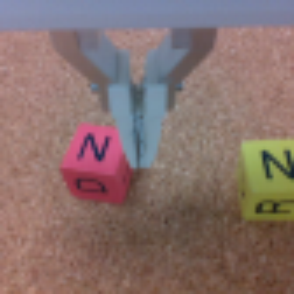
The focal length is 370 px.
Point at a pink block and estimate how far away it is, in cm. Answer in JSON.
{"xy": [96, 162], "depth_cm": 21.4}
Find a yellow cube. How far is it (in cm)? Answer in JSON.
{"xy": [267, 180], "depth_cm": 20.0}
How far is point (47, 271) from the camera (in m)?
0.214
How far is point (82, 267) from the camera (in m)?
0.214
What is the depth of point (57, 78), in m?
0.317
